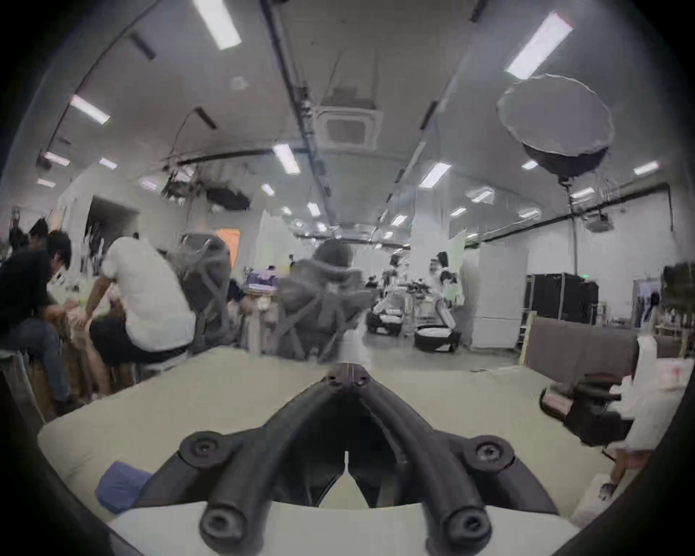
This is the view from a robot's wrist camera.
Q1. What's the additional depth of the spot at pixel (506, 162) compared with the spot at pixel (461, 122)? Round it.
A1. Depth difference is 3 ft.

Q2. Who's closer to the camera, the spot at pixel (290, 331) or the spot at pixel (355, 230)?
A2. The spot at pixel (290, 331) is closer.

Q3. Where along the depth axis is the spot at pixel (365, 133), counting from the camera? Round it.
A3. Its depth is about 9 ft.

